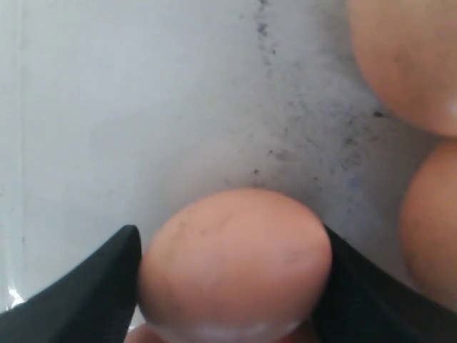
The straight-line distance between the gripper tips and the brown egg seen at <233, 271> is 34 millimeters.
